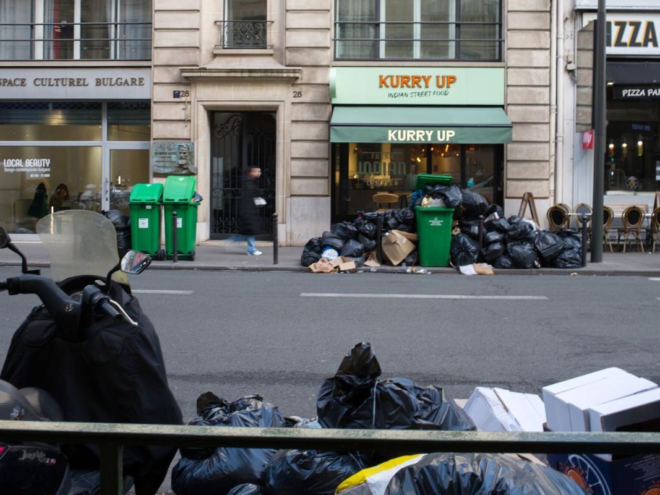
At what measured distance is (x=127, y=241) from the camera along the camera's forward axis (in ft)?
48.8

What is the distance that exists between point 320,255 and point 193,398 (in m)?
8.46

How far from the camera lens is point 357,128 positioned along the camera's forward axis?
54.6ft

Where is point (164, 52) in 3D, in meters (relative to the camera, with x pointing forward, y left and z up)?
(17.74, 3.80, 4.48)

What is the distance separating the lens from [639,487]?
2.79 m

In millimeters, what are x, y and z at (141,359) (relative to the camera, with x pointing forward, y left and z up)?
(2851, 696, -416)

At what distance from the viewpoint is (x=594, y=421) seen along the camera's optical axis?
3002mm

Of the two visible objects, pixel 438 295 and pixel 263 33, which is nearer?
pixel 438 295

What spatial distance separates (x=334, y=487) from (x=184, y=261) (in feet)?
39.5

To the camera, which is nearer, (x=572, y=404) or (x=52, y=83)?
(x=572, y=404)

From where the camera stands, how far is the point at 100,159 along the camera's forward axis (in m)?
18.5

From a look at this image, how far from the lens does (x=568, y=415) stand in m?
3.22

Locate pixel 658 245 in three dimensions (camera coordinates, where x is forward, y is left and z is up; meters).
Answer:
(17.20, -7.36, 0.03)

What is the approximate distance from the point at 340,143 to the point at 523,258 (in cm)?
598

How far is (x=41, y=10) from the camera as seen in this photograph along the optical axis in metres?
18.7

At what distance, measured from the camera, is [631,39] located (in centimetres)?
1732

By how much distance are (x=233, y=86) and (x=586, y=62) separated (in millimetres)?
7999

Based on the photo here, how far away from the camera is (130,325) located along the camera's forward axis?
2.85 metres

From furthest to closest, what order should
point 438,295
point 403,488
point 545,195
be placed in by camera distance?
1. point 545,195
2. point 438,295
3. point 403,488

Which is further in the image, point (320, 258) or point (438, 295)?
point (320, 258)

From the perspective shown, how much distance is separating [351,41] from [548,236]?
701 centimetres

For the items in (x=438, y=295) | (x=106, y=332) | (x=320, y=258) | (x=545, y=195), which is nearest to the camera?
(x=106, y=332)

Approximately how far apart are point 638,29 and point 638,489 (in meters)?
16.7
